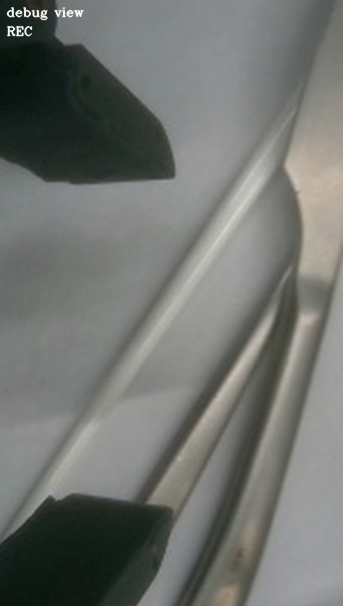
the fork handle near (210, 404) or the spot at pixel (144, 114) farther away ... the fork handle near (210, 404)
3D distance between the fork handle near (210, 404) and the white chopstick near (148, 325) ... 3 centimeters
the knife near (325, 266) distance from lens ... 12 centimeters
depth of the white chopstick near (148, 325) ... 13 centimeters
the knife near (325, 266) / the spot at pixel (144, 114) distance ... 6 centimeters
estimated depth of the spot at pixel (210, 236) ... 13 centimeters
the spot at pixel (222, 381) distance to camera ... 13 centimeters
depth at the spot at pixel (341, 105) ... 11 centimeters
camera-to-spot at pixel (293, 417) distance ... 13 centimeters
